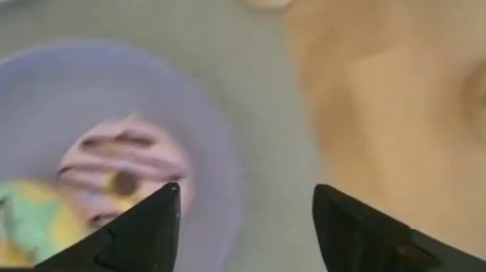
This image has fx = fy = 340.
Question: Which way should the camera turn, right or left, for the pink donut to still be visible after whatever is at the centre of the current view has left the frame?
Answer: left

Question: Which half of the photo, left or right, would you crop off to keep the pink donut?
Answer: right

